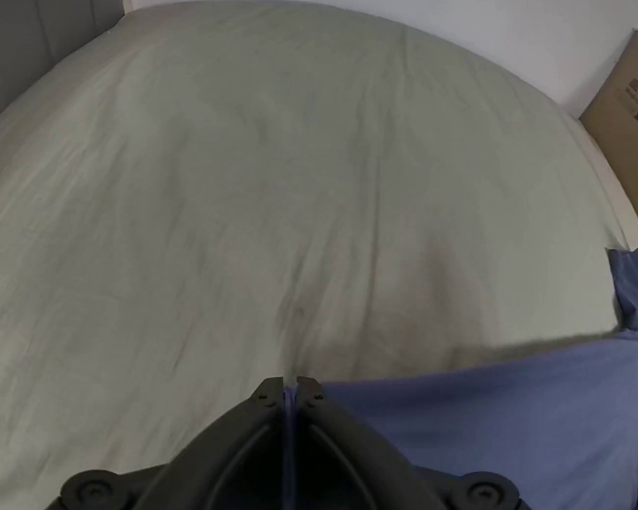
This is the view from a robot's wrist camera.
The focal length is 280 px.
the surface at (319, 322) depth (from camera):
0.147 m.
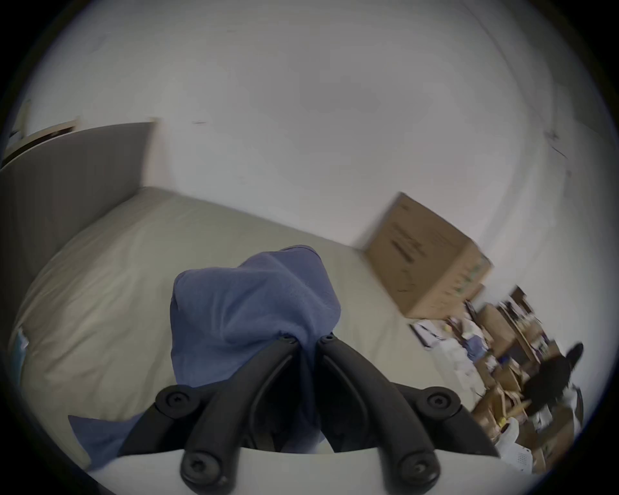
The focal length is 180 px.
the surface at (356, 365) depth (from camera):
0.065 m.
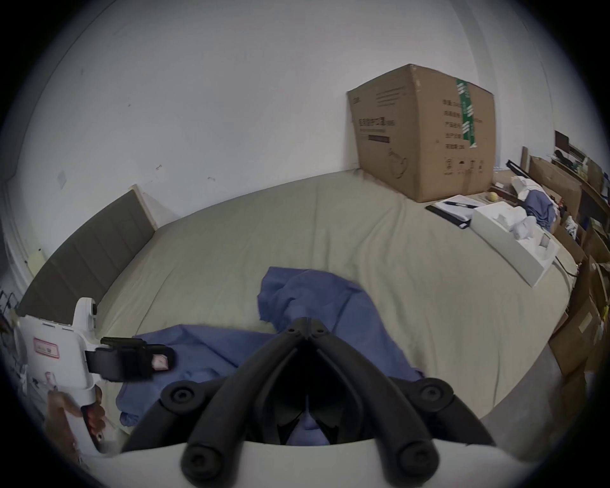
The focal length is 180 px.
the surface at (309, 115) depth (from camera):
0.858 m.
